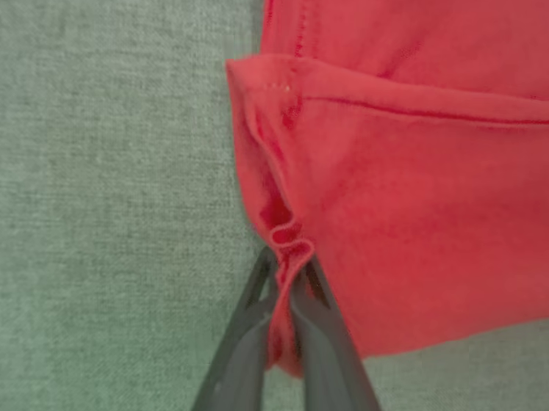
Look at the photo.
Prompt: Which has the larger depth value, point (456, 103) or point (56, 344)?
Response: point (456, 103)

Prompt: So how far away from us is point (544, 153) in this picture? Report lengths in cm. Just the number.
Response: 11.9

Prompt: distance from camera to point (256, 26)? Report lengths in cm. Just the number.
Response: 11.4

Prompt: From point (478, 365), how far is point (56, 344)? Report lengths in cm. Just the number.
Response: 12.9

